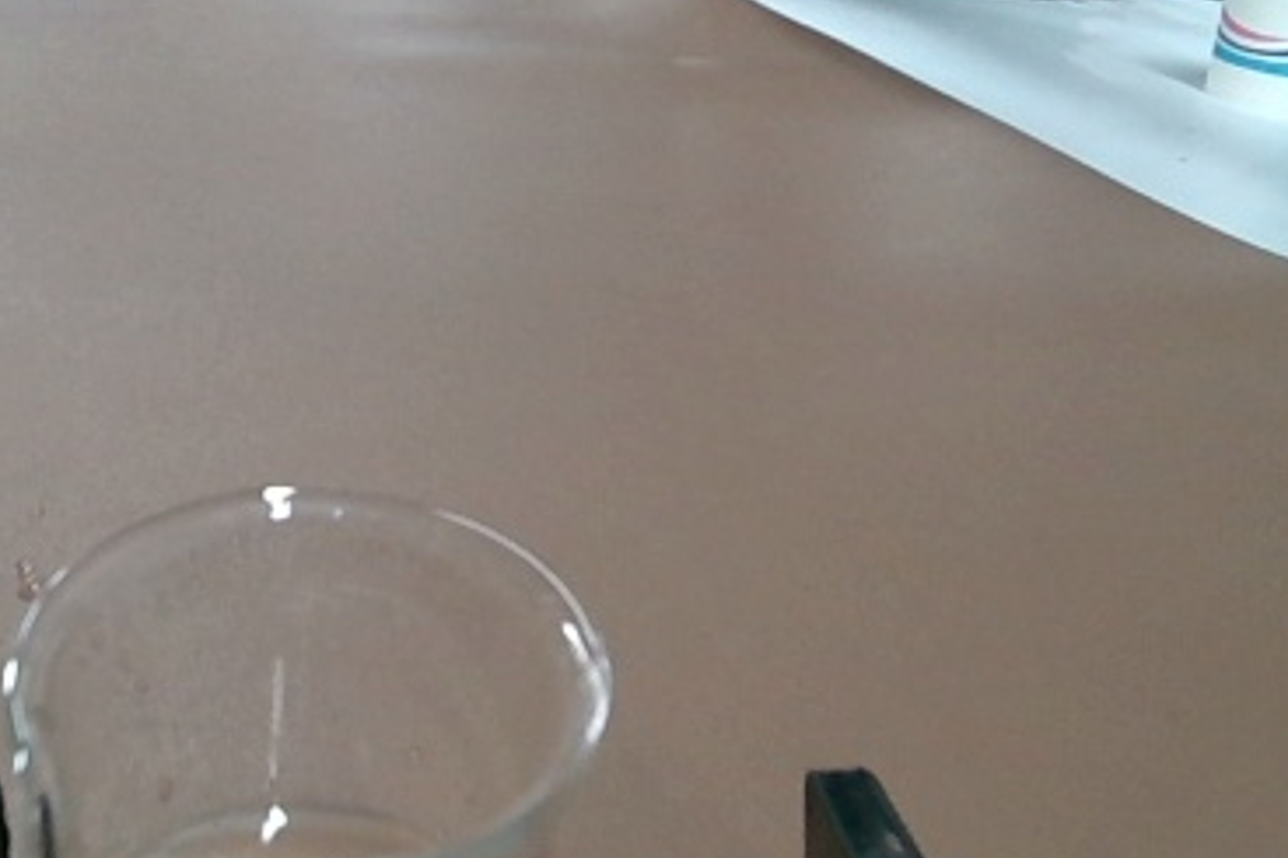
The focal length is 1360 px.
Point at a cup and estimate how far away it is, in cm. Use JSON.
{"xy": [309, 712], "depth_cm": 19.3}
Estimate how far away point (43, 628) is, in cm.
20.1
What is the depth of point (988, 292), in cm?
36.9
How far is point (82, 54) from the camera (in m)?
0.488
